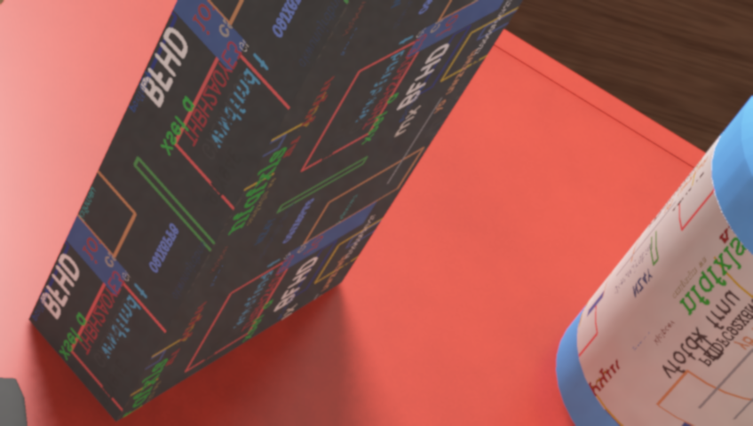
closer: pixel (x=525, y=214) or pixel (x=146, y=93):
pixel (x=146, y=93)
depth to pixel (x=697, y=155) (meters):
0.759
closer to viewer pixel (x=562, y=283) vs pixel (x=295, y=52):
pixel (x=295, y=52)
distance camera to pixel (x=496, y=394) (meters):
0.664
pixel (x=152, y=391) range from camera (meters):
0.609
